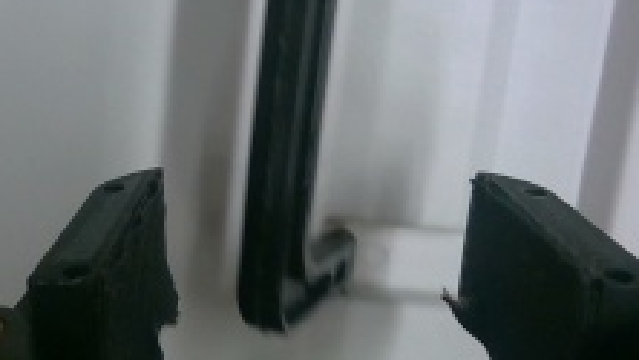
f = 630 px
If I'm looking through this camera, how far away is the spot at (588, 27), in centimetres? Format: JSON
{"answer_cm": 13.4}

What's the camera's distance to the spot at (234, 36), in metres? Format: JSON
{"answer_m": 0.124}

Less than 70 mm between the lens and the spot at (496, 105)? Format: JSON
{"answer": false}

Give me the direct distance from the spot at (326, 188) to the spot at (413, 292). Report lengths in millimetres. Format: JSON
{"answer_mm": 28}

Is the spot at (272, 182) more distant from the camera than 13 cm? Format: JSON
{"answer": false}

